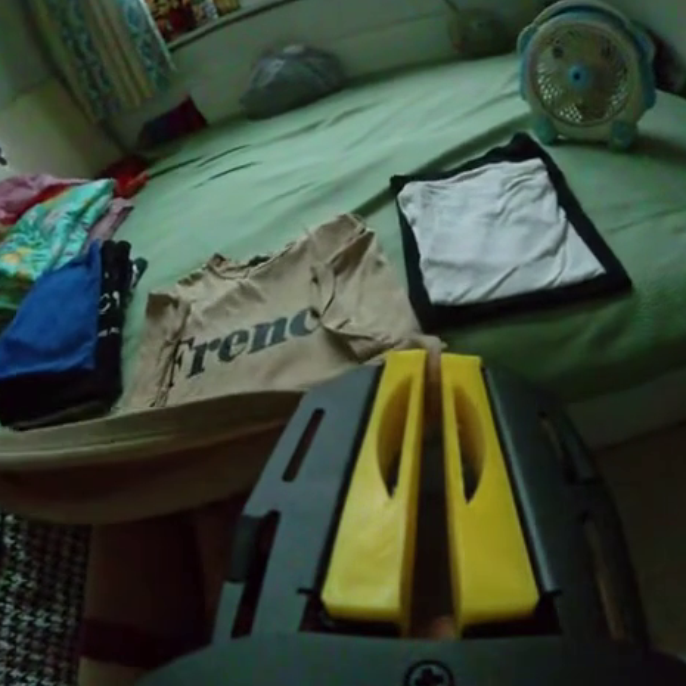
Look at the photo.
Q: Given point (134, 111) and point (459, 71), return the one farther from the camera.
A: point (134, 111)
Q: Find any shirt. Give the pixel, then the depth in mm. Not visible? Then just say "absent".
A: (250, 332), 687 mm
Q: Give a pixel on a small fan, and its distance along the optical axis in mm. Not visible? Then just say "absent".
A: (587, 68), 634 mm
